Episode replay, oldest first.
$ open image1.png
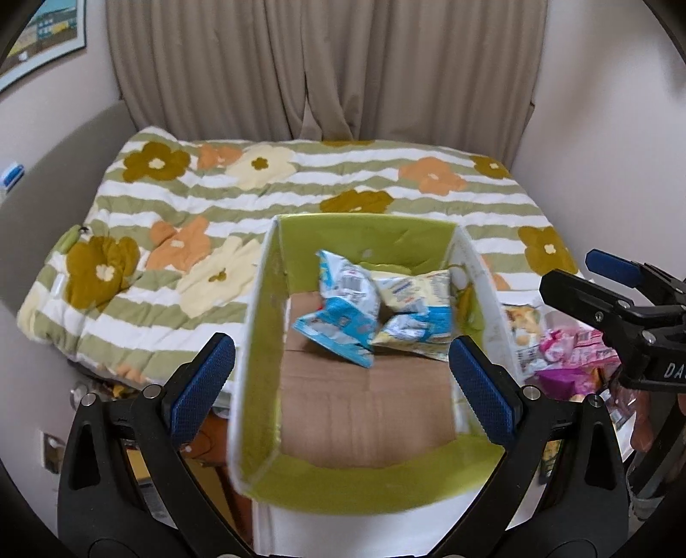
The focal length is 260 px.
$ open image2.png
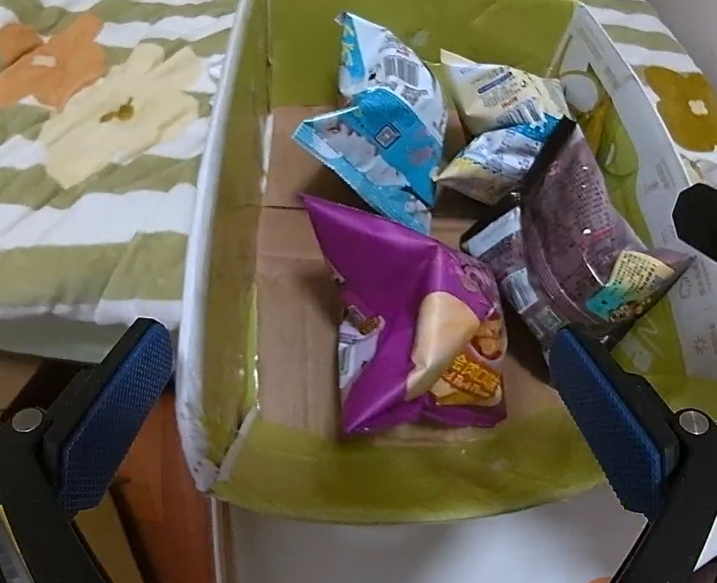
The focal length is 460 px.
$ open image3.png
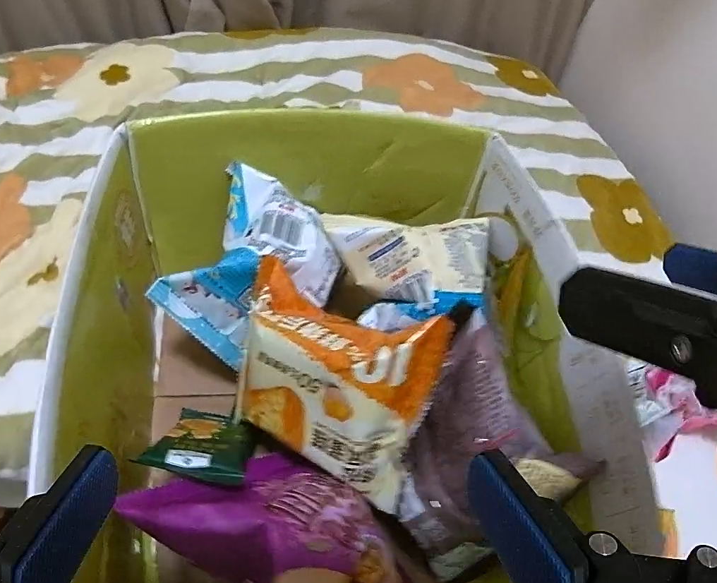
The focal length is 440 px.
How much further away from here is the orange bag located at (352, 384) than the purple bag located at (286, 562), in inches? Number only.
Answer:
1.8
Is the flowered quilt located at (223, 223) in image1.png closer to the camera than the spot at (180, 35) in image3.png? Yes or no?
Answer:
yes
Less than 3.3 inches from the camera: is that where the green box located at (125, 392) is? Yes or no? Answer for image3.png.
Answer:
no
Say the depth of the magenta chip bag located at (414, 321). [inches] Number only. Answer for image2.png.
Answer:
7.6
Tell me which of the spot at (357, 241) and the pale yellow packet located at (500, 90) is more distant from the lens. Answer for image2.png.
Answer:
pale yellow packet located at (500, 90)
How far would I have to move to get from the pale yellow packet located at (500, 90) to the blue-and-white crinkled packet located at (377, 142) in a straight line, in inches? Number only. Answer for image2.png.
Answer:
3.5
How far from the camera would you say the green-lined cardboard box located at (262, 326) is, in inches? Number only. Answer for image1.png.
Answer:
9.7
